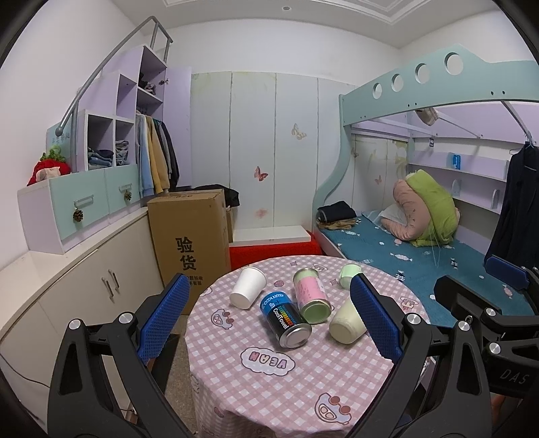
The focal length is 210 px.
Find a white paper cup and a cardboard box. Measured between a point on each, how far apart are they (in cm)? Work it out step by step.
White paper cup: at (249, 285), depth ≈ 45.3 cm
Cardboard box: at (188, 222), depth ≈ 110.8 cm
Difference across the image ≈ 43.4 cm
Depth difference = 110.8 - 45.3 = 65.5 cm
Straight-line distance = sqrt(difference across the image^2 + depth difference^2) = sqrt(43.4^2 + 65.5^2) = 78.6 cm
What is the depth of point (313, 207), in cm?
192.9
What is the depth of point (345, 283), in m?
0.491
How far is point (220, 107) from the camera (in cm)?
160.1
